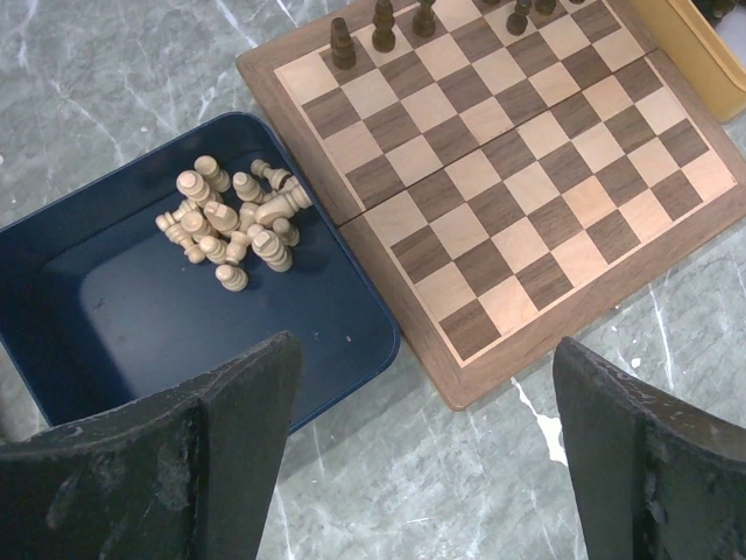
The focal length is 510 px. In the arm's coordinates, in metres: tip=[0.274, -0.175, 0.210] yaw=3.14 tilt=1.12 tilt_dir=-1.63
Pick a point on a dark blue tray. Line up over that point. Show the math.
Dark blue tray: pixel (115, 317)
Going straight down, the gripper lands at: (403, 374)
Offset right in the image ≈ -0.190 m
Offset up in the image ≈ 0.034 m
Image right, in the arm's axes = (cos(yaw), sin(yaw)) = (cos(3.14), sin(3.14)) = (-1.000, 0.002)
Image up, in the arm's axes = (-sin(yaw), cos(yaw)) = (-0.002, -1.000)
Move = offset right × image right + offset up × image up = -0.190 × (-1.000, 0.002) + 0.034 × (-0.002, -1.000) = (0.190, -0.034) m
New position = tip + move = (0.274, -0.175) + (0.190, -0.034) = (0.464, -0.209) m
Length of the move = √(0.190² + (-0.034)²) = 0.193 m
Lined up before moving (within 0.02 m)? 0.193 ≥ 0.02, so no
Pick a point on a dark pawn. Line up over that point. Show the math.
Dark pawn: pixel (384, 40)
Going straight down, the gripper lands at: (403, 374)
Offset right in the image ≈ -0.020 m
Offset up in the image ≈ 0.229 m
Image right, in the arm's axes = (cos(yaw), sin(yaw)) = (cos(3.14), sin(3.14)) = (-1.000, 0.002)
Image up, in the arm's axes = (-sin(yaw), cos(yaw)) = (-0.002, -1.000)
Move = offset right × image right + offset up × image up = -0.020 × (-1.000, 0.002) + 0.229 × (-0.002, -1.000) = (0.020, -0.229) m
New position = tip + move = (0.274, -0.175) + (0.020, -0.229) = (0.294, -0.404) m
Length of the move = √(0.020² + (-0.229)²) = 0.230 m
Lined up before moving (within 0.02 m)? 0.230 ≥ 0.02, so no
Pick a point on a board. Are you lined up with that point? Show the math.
Board: pixel (525, 166)
Going straight down, the gripper lands at: (403, 374)
Offset right in the image ≈ 0.082 m
Offset up in the image ≈ 0.145 m
Image right, in the arm's axes = (cos(yaw), sin(yaw)) = (cos(3.14), sin(3.14)) = (-1.000, 0.002)
Image up, in the arm's axes = (-sin(yaw), cos(yaw)) = (-0.002, -1.000)
Move = offset right × image right + offset up × image up = 0.082 × (-1.000, 0.002) + 0.145 × (-0.002, -1.000) = (-0.082, -0.145) m
New position = tip + move = (0.274, -0.175) + (-0.082, -0.145) = (0.192, -0.320) m
Length of the move = √((-0.082)² + (-0.145)²) = 0.167 m
Lined up (within 0.02 m)? 0.167 ≥ 0.02, so no
